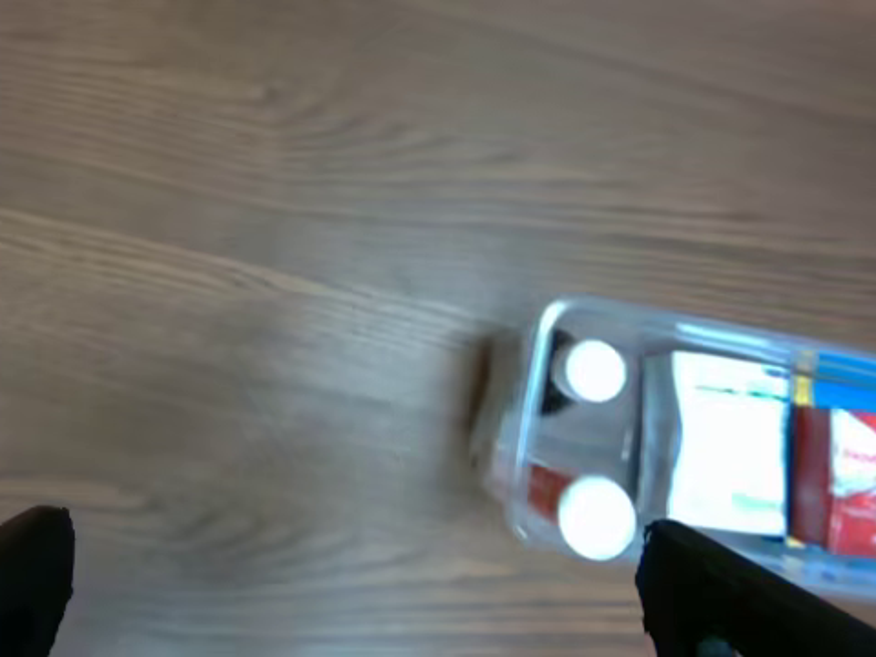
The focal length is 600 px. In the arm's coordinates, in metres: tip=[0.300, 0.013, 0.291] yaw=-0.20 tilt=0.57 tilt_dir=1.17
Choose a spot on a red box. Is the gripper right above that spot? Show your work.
Red box: pixel (865, 466)
Where the gripper would land: (296, 425)
Gap right in the picture ≈ 0.342 m
Gap up in the picture ≈ -0.021 m
Picture right, in the arm's axes = (cos(yaw), sin(yaw)) = (cos(-0.20), sin(-0.20)) = (0.980, -0.199)
Picture up, in the arm's axes = (-sin(yaw), cos(yaw)) = (0.199, 0.980)
Move = gap right × picture right + gap up × picture up = 0.342 × (0.980, -0.199) + (-0.021) × (0.199, 0.980) = (0.331, -0.089) m
Goal = tip + move = (0.300, 0.013) + (0.331, -0.089) = (0.631, -0.076) m
Distance to move = √(0.331² + (-0.089)²) = 0.343 m
Lined up (within 0.02 m)? 0.343 ≥ 0.02, so no
